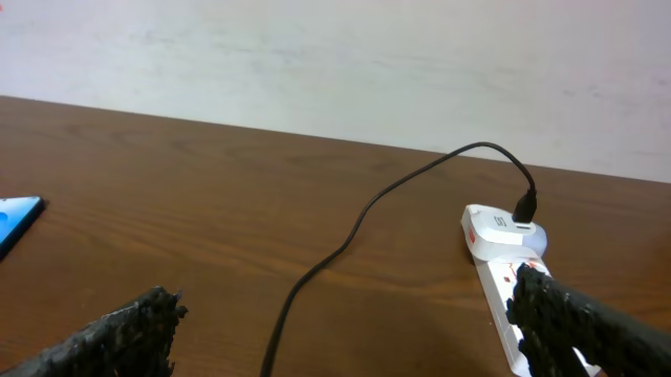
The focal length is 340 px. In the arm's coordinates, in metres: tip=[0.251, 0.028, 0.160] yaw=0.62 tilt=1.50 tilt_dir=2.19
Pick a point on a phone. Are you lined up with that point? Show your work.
Phone: at (22, 209)
Where the gripper would land if it went straight down: below the picture
Gap right in the picture ≈ -0.328 m
Gap up in the picture ≈ 0.240 m
Picture right, in the arm's axes = (cos(yaw), sin(yaw)) = (cos(0.62), sin(0.62)) = (0.814, 0.581)
Picture up, in the arm's axes = (-sin(yaw), cos(yaw)) = (-0.581, 0.814)
Move = gap right × picture right + gap up × picture up = -0.328 × (0.814, 0.581) + 0.240 × (-0.581, 0.814) = (-0.406, 0.005) m
Target = tip + move = (0.251, 0.028) + (-0.406, 0.005) = (-0.155, 0.033) m
Distance to move = √((-0.406)² + 0.005²) = 0.406 m
Lined up (within 0.02 m)? 0.406 ≥ 0.02, so no
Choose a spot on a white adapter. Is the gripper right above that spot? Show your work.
White adapter: at (506, 244)
Where the gripper would land if it went straight down: below the picture
Gap right in the picture ≈ 0.171 m
Gap up in the picture ≈ 0.188 m
Picture right, in the arm's axes = (cos(yaw), sin(yaw)) = (cos(0.62), sin(0.62)) = (0.814, 0.581)
Picture up, in the arm's axes = (-sin(yaw), cos(yaw)) = (-0.581, 0.814)
Move = gap right × picture right + gap up × picture up = 0.171 × (0.814, 0.581) + 0.188 × (-0.581, 0.814) = (0.030, 0.252) m
Target = tip + move = (0.251, 0.028) + (0.030, 0.252) = (0.281, 0.280) m
Distance to move = √(0.030² + 0.252²) = 0.254 m
Lined up (within 0.02 m)? 0.254 ≥ 0.02, so no
